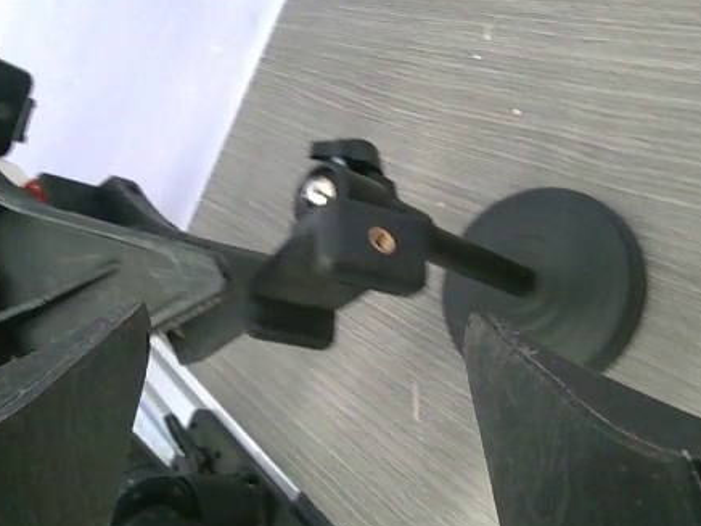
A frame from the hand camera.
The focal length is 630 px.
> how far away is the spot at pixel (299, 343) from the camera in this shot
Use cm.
23.8
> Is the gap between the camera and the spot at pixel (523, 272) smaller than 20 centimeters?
No
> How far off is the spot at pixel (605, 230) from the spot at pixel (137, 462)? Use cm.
29.3
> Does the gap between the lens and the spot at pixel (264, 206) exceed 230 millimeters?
Yes
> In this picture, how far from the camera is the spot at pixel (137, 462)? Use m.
0.371
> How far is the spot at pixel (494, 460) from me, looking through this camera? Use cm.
12.9
